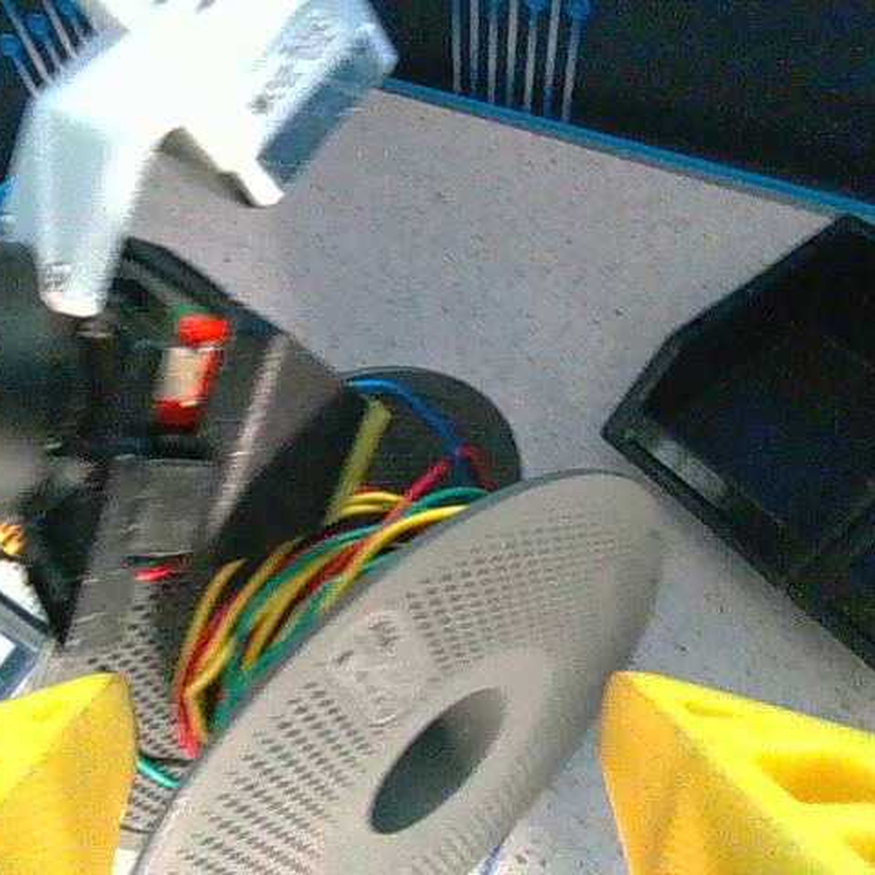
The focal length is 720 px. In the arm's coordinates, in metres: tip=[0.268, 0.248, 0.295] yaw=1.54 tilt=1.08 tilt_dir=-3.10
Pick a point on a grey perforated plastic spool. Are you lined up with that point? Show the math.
Grey perforated plastic spool: at (536, 584)
Spot straight below the gripper: (437, 848)
Offset right in the image ~ 0.033 m
Offset up in the image ~ 0.051 m
Image right, in the arm's axes = (cos(yaw), sin(yaw)) = (cos(1.54), sin(1.54)) = (0.031, 1.000)
Image up, in the arm's axes = (-sin(yaw), cos(yaw)) = (-1.000, 0.031)
Move = offset right * image right + offset up * image up = 0.033 * (0.031, 1.000) + 0.051 * (-1.000, 0.031) = (-0.050, 0.035) m
Target = tip + move = (0.268, 0.248) + (-0.050, 0.035) = (0.218, 0.283) m
Length of the move = sqrt((-0.050)**2 + 0.035**2) = 0.061 m
Lined up (within 0.02 m)? 0.061 >= 0.02, so no
